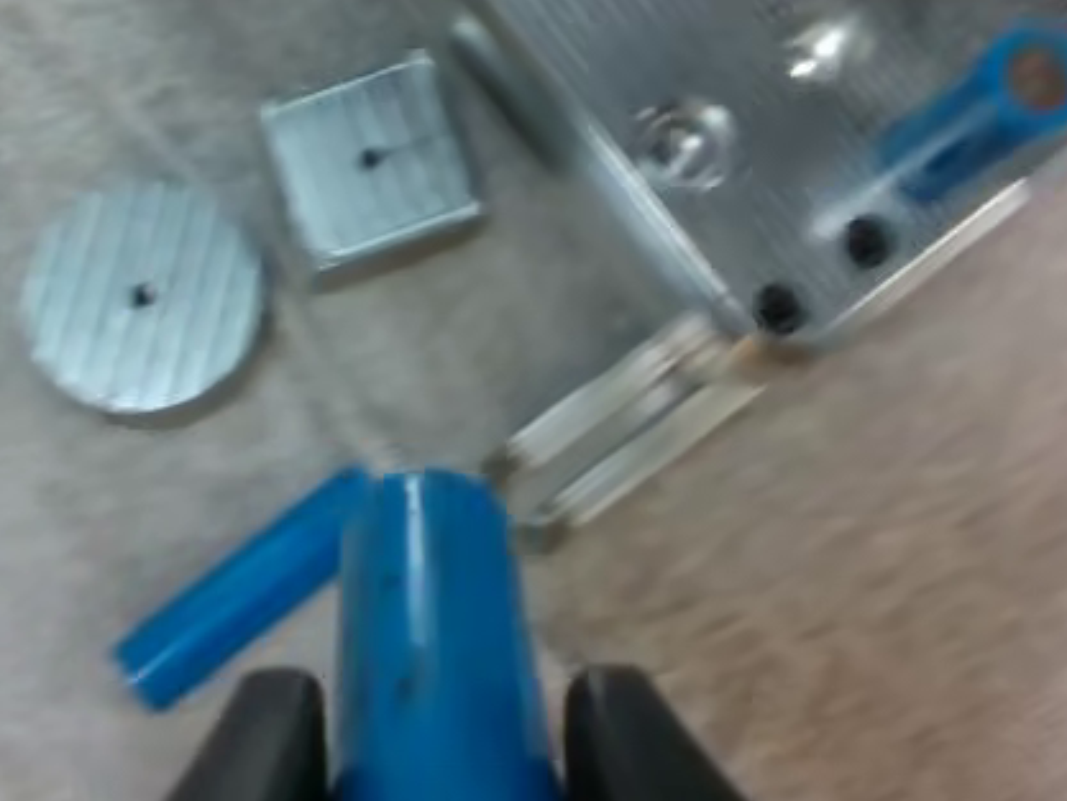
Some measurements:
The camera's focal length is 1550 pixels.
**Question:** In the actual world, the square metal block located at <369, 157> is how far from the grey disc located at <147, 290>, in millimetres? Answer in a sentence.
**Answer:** The Euclidean distance from the square metal block located at <369, 157> to the grey disc located at <147, 290> measures 55 millimetres.

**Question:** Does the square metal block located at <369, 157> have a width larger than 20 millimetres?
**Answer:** yes

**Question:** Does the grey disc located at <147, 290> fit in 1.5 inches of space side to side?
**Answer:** no

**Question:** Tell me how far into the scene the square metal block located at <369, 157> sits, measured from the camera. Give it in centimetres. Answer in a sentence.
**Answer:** The estimated depth of the square metal block located at <369, 157> from the camera is 33.3 centimetres.

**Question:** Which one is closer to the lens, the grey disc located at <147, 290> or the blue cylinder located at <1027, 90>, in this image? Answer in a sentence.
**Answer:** In this photo, of the grey disc located at <147, 290> and the blue cylinder located at <1027, 90>, the one closer to the camera is the blue cylinder.

